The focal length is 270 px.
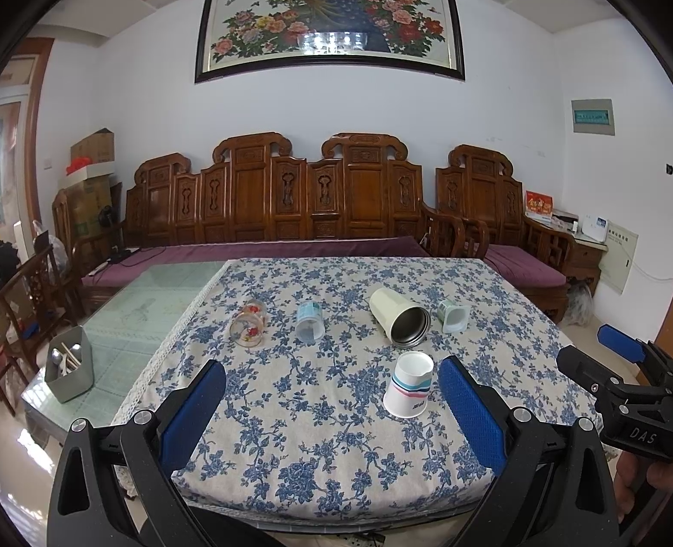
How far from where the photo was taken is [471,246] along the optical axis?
1125 mm

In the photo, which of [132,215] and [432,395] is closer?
[432,395]

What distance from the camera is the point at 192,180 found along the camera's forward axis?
150.6 cm

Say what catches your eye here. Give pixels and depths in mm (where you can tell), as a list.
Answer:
- flowered glass [248, 323]
- clear blue-labelled cup [310, 321]
- cream metal tumbler [399, 318]
- white paper cup [407, 390]: 327 mm
- floral tablecloth [333, 445]: 305 mm
- carved wooden sofa [316, 200]: 1544 mm

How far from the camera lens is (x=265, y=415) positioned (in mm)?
347

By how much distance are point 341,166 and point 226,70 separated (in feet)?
3.483

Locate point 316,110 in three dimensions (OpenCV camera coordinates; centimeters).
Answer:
(-11.7, -101.6, 141.9)

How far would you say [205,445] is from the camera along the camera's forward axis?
0.283 meters

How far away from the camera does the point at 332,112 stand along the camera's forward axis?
1.425m

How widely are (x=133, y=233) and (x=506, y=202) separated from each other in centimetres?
270.8

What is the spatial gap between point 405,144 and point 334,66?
2.295 ft

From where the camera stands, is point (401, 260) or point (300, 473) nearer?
point (300, 473)

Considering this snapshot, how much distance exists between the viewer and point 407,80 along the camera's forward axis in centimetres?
133.0

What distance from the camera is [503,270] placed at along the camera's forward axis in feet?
3.581

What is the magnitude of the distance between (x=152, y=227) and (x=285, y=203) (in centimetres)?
101.0

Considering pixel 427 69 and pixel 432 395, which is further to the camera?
pixel 427 69

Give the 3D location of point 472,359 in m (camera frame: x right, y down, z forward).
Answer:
(0.269, 0.167, 0.454)

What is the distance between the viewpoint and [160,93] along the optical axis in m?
1.273
